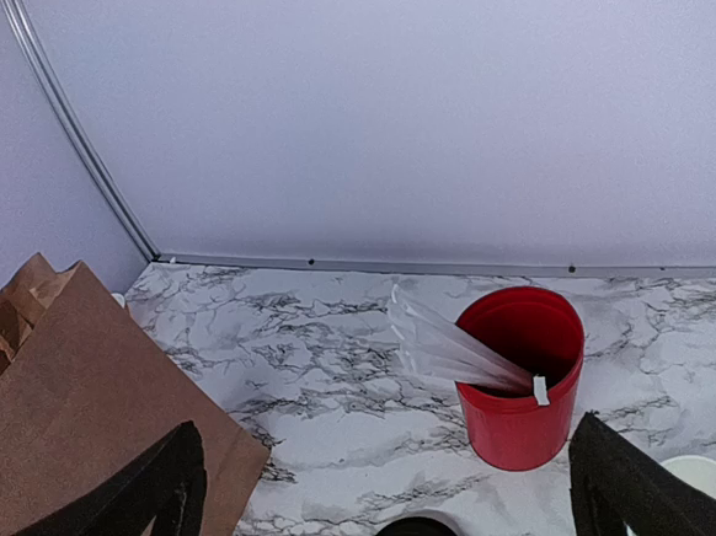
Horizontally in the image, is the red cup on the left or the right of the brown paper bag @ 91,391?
Right.
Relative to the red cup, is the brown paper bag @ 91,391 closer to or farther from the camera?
Closer.
